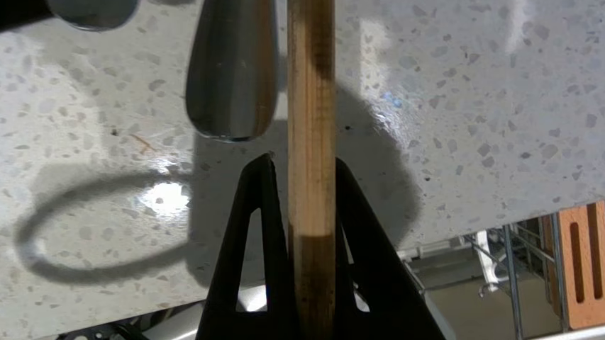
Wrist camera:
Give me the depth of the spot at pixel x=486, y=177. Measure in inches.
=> 6.2
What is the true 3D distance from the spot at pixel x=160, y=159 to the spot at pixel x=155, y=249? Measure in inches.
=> 1.2
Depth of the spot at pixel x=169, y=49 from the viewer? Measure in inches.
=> 5.6
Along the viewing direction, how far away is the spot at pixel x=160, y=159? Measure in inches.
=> 5.8
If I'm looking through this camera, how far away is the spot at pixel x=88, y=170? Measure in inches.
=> 5.7
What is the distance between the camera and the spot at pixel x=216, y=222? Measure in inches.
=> 6.0
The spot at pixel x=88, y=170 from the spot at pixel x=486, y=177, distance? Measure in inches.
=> 5.1
